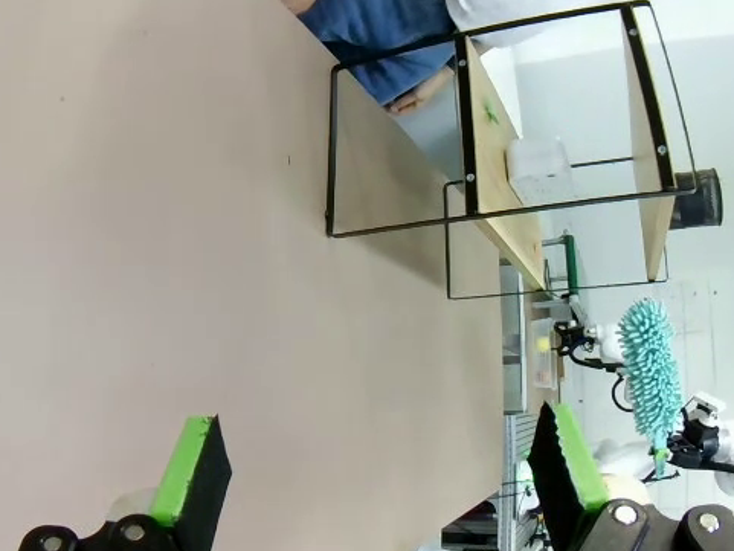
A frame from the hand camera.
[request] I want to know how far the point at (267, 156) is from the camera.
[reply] 48.1 cm
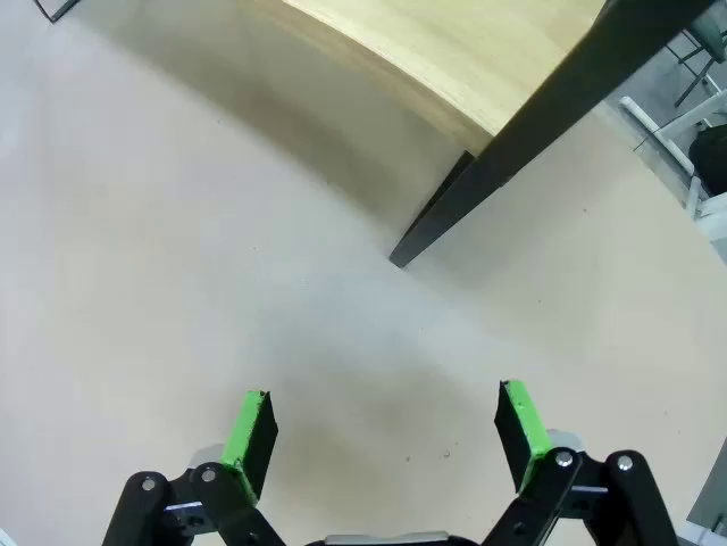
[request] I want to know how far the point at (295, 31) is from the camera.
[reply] 11.6 cm
